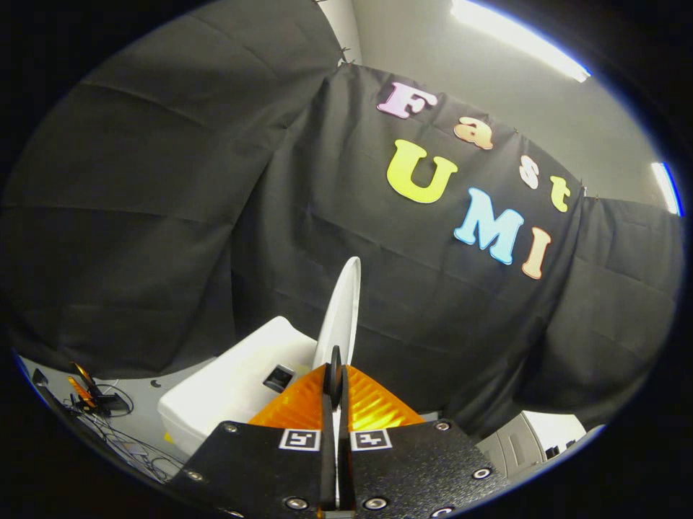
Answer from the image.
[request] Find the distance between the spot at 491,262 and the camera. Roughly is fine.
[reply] Around 103 cm.
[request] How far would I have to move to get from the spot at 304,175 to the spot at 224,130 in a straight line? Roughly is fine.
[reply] approx 45 cm
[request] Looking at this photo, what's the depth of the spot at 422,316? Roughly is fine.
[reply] The spot at 422,316 sits about 103 cm away.
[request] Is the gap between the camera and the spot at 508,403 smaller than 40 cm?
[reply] no
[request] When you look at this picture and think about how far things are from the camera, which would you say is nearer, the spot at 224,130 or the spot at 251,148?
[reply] The nearer one is the spot at 224,130.
